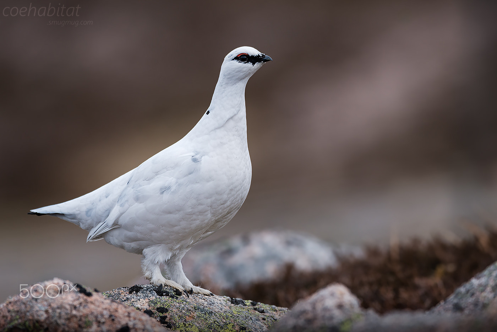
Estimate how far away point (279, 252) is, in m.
9.735
